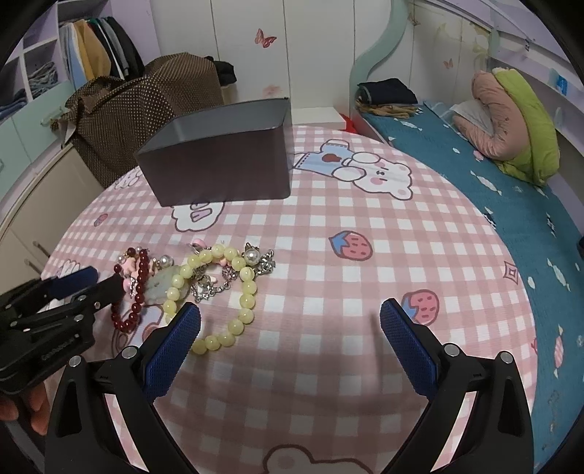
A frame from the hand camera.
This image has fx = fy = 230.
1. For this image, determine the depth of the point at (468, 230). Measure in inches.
6.2 inches.
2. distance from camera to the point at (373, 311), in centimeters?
12.8 centimeters.
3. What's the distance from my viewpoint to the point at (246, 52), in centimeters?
95.3 centimeters.
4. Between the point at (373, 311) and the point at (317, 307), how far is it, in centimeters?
3.6 centimeters.
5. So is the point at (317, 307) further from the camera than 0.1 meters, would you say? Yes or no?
Yes.
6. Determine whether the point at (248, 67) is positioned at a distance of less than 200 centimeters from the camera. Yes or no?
Yes.
